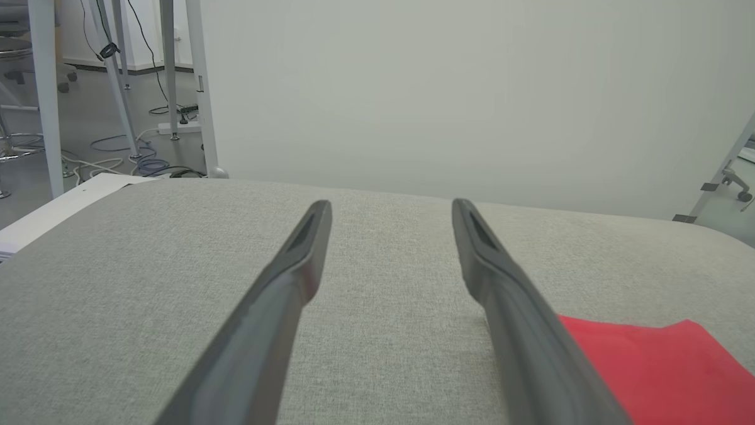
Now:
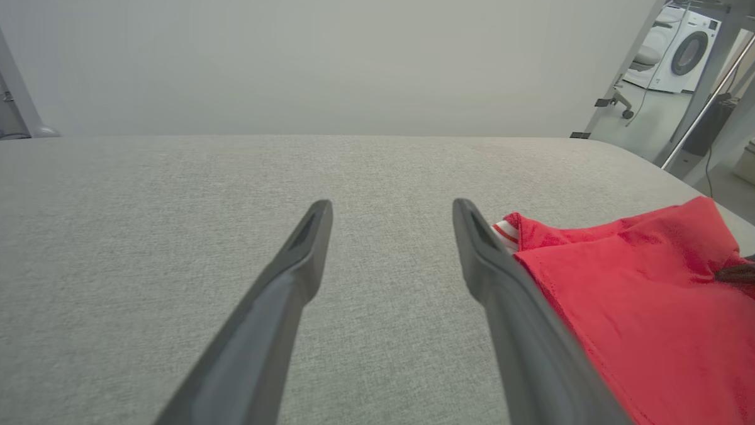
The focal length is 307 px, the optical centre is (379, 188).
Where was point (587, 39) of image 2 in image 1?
[691, 125]
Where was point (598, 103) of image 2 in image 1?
[704, 187]
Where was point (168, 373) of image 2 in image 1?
[359, 360]
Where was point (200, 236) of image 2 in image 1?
[365, 268]
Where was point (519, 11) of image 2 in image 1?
[619, 99]
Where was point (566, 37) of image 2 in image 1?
[668, 123]
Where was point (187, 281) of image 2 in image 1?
[362, 299]
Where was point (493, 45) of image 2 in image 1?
[592, 127]
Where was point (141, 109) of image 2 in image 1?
[287, 161]
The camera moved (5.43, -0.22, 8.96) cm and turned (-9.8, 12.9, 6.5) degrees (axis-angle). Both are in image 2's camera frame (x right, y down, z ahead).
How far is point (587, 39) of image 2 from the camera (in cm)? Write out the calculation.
Match in image 1: (691, 125)
Lens distortion: too large to triangulate
Depth ≈ 64.0 cm
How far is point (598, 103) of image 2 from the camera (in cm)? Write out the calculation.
Match in image 1: (704, 187)
Lens distortion: too large to triangulate
Depth ≈ 75.0 cm
